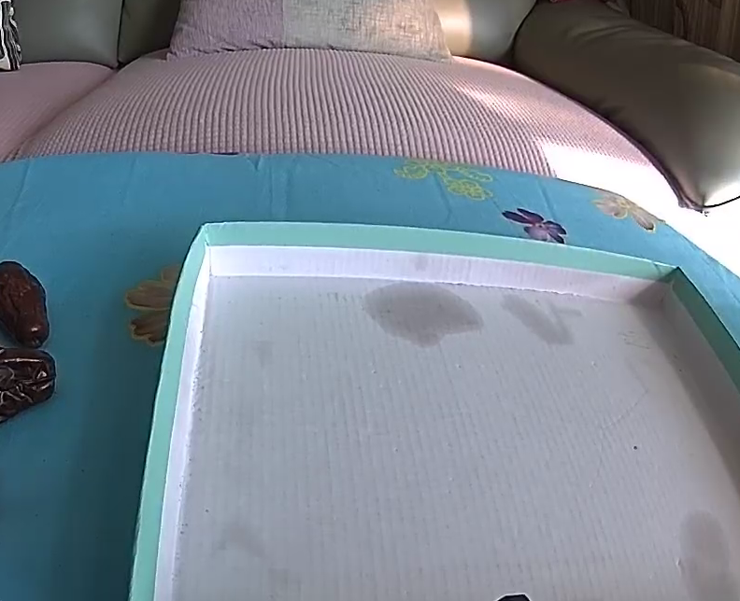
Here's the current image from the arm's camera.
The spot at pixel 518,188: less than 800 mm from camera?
Yes.
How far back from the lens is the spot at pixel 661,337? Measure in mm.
~319 mm.
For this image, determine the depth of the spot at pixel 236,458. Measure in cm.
~20.5 cm.
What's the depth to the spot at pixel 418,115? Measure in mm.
~569 mm.
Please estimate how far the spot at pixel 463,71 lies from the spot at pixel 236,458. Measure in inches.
~27.2 in.
